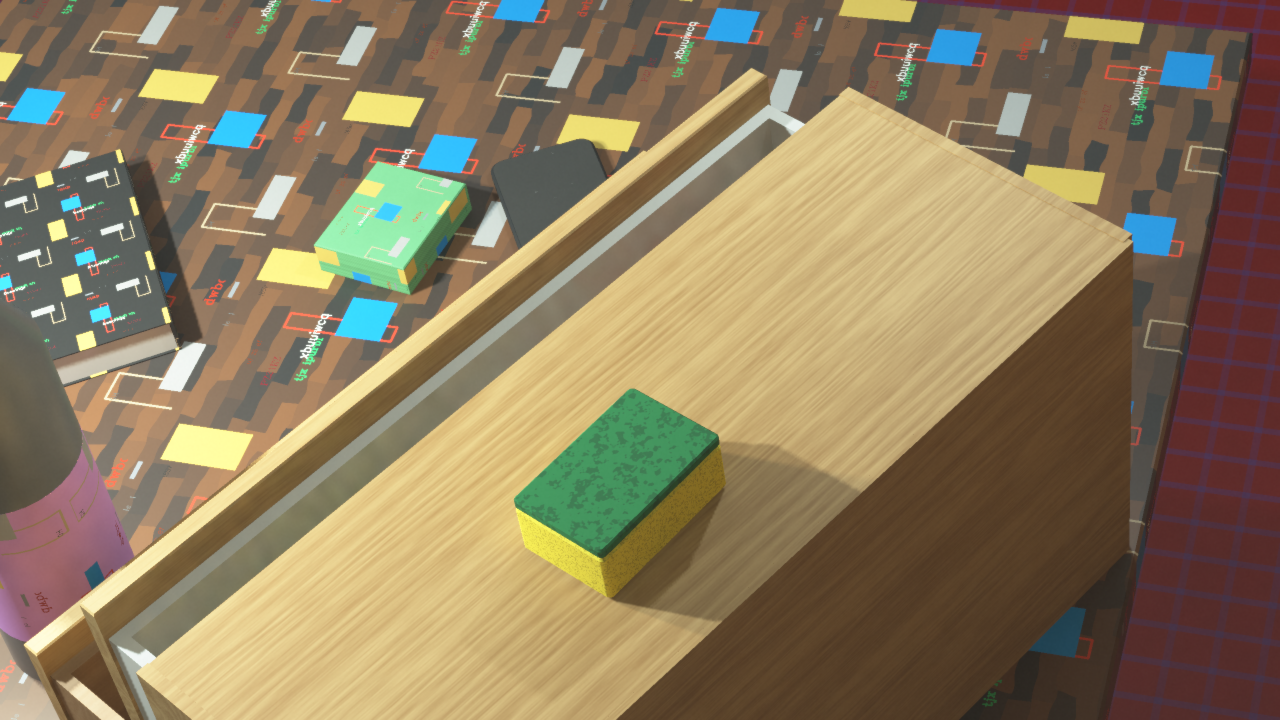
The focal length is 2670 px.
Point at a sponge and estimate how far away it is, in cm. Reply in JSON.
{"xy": [620, 492], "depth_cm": 123.3}
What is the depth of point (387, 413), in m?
1.377
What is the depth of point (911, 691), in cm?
140.5
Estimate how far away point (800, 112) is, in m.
1.821
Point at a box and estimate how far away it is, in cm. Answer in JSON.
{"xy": [393, 227], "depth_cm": 175.6}
